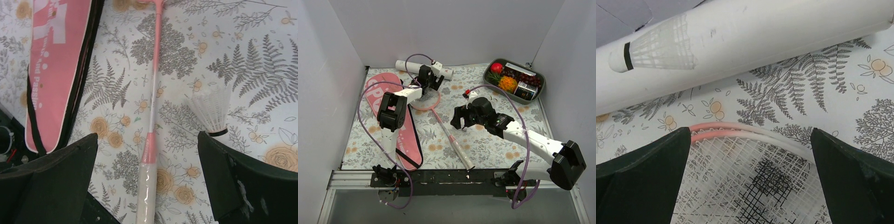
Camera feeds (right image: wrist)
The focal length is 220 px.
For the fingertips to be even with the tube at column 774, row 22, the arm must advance 6 cm.
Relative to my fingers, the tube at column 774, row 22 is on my right.
